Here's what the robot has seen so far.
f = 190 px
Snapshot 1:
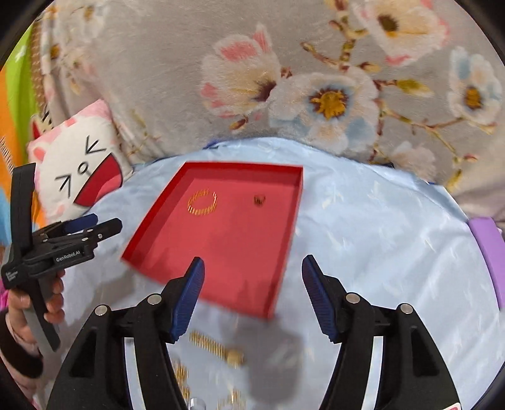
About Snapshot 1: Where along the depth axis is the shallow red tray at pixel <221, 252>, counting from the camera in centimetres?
29.2 cm
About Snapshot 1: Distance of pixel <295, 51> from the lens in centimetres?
23.1 cm
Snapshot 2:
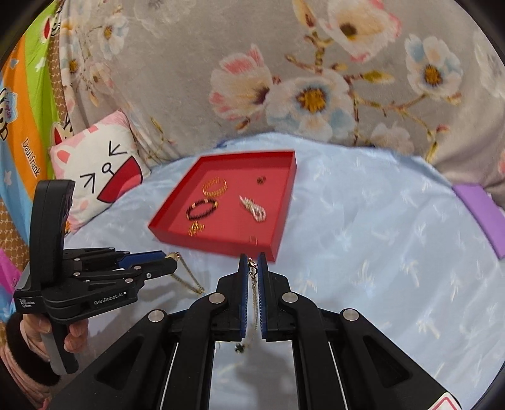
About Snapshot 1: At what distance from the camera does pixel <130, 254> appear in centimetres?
27.0 cm
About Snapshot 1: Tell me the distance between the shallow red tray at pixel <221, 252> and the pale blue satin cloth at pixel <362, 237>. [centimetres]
22.2 cm
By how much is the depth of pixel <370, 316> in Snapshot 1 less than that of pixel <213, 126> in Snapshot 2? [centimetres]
45.4 cm
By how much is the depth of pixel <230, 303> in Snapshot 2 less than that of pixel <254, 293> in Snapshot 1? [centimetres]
16.7 cm
